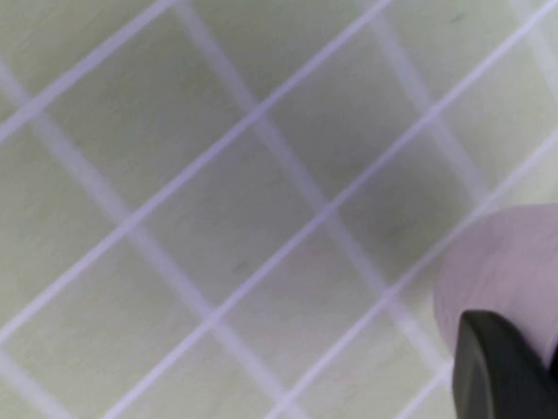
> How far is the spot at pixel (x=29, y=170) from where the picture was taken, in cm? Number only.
16.5
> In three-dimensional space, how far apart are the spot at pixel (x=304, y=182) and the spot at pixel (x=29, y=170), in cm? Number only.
8.3
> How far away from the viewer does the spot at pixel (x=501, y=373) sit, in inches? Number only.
3.5
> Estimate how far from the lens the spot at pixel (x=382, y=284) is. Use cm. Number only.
20.5
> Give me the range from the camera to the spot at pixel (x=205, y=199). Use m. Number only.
0.181
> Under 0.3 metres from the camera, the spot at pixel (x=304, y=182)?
yes
